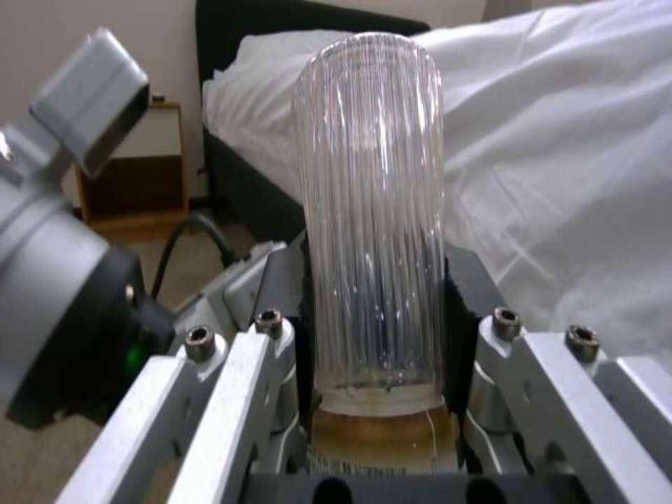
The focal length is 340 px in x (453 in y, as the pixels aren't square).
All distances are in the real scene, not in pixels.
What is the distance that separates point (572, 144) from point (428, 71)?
17.0 cm

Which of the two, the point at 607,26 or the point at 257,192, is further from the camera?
the point at 257,192

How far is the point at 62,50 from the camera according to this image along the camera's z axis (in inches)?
54.08

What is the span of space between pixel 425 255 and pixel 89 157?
164mm

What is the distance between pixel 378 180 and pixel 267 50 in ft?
4.683

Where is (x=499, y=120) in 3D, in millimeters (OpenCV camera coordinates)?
(126, -75, 262)

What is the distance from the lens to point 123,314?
7.04 inches

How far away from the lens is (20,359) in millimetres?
154

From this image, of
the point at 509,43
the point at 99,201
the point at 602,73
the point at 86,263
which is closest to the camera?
the point at 86,263

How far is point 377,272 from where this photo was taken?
9.3 centimetres

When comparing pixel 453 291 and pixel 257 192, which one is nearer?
pixel 453 291

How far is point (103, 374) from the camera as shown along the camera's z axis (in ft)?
0.584

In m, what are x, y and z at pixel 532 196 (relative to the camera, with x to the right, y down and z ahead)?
(0.134, -0.027, 0.232)

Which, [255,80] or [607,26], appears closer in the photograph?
[607,26]

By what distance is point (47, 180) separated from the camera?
0.166m

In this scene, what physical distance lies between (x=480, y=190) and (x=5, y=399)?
305 millimetres

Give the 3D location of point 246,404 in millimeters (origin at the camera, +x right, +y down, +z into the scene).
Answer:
(-16, 21, 60)

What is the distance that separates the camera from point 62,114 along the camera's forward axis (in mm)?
153

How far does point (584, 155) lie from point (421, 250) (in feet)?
0.580

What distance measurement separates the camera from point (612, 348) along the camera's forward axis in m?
0.189

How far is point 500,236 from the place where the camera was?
9.82 inches

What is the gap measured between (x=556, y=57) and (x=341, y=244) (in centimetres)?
22.4

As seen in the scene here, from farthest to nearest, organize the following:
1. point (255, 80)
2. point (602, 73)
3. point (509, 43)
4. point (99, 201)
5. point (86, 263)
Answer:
point (99, 201) → point (255, 80) → point (509, 43) → point (602, 73) → point (86, 263)
